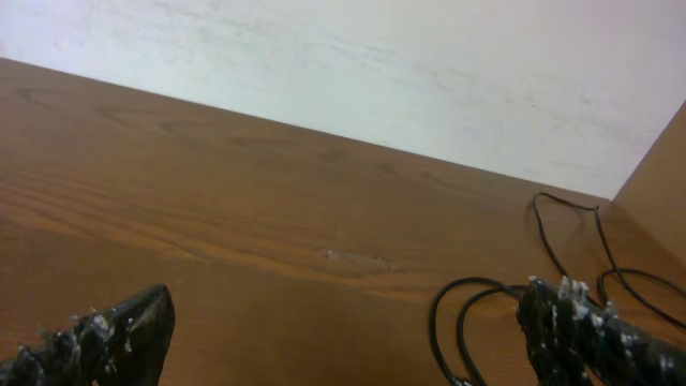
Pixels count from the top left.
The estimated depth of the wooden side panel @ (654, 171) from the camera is fifty-nine centimetres.
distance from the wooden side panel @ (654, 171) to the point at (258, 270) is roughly sixty-eight centimetres
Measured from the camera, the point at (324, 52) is fifty-four centimetres away.
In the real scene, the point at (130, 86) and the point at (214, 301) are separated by forty-seven centimetres, point to point.
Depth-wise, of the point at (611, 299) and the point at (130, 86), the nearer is the point at (611, 299).
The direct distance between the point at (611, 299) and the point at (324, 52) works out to fifty centimetres.
